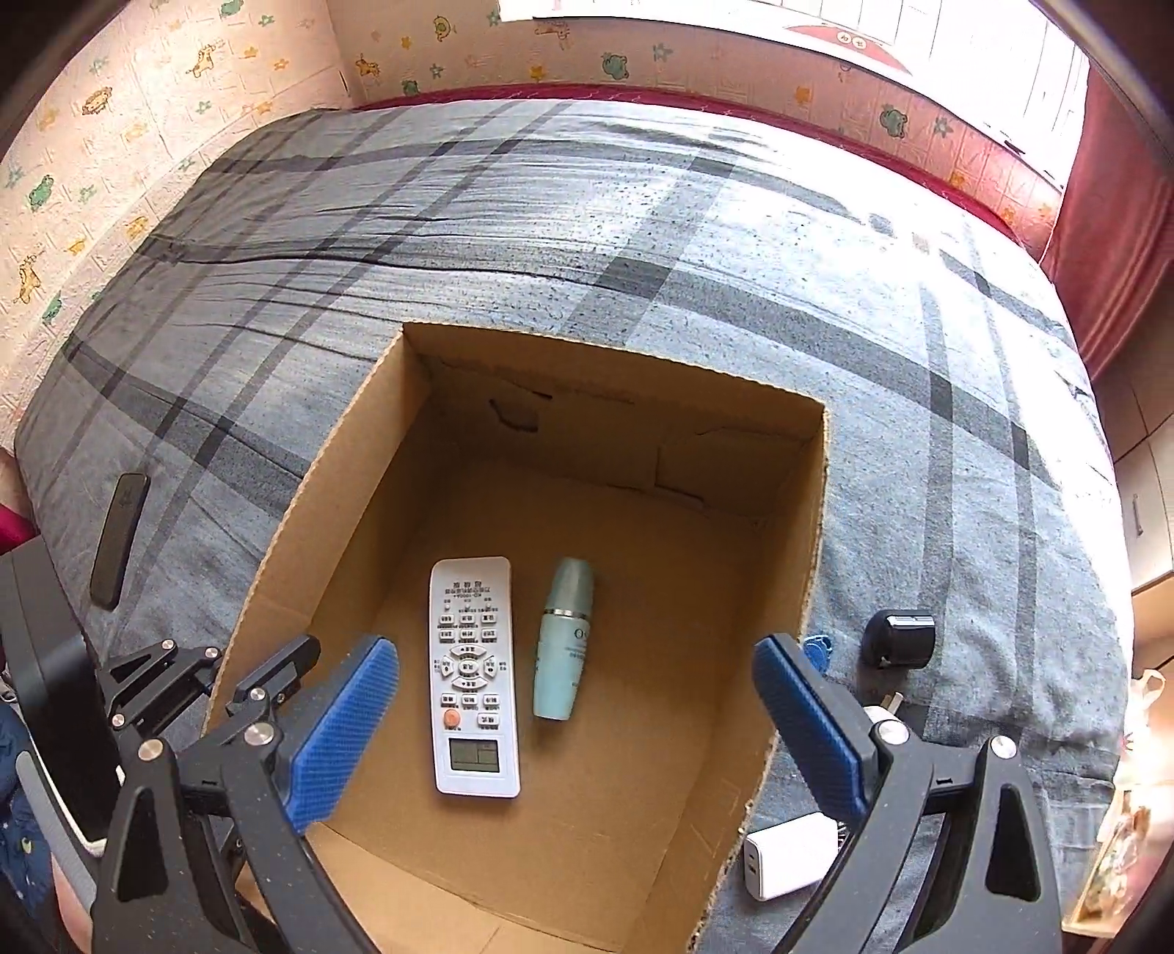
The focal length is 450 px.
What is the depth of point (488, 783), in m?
0.205
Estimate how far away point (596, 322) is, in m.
0.348
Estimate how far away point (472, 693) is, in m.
0.220
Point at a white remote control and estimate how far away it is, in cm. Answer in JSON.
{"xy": [473, 674], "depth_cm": 22.5}
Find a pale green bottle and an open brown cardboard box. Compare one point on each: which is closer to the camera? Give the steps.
Pale green bottle: pixel (560, 638), depth ≈ 22.8 cm
Open brown cardboard box: pixel (795, 557), depth ≈ 17.0 cm
Depths: 17.0 < 22.8
Closer to the camera: open brown cardboard box
